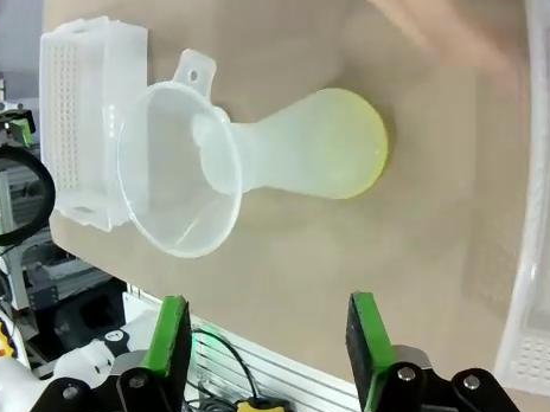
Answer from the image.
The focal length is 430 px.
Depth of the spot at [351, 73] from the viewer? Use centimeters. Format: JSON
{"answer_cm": 39.1}
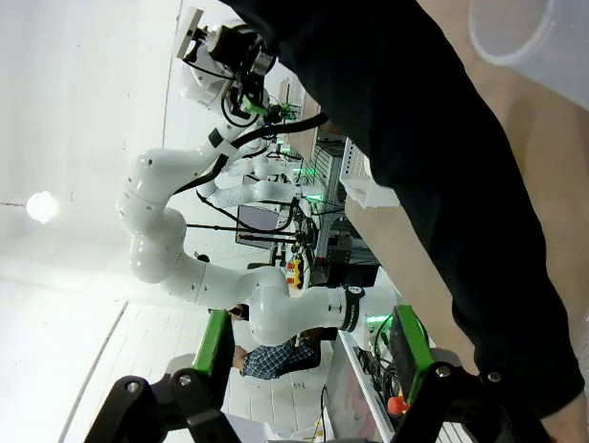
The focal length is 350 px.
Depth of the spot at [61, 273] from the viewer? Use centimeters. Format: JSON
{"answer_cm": 359.3}
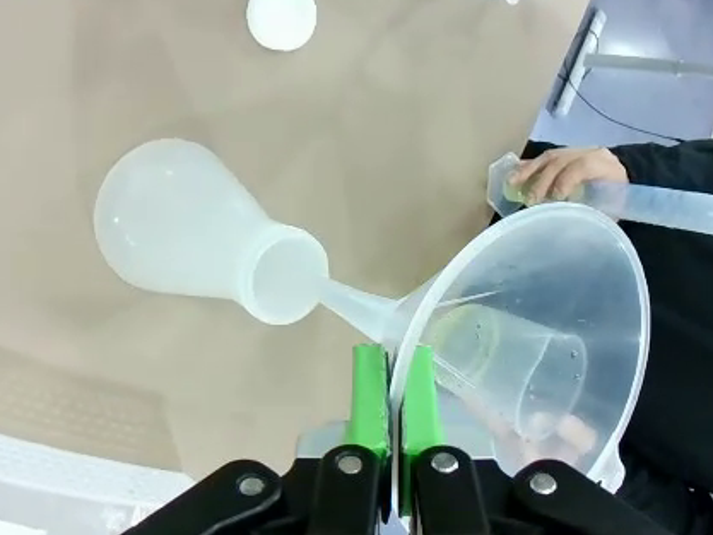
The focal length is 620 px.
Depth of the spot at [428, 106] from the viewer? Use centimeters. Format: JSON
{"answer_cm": 54.7}
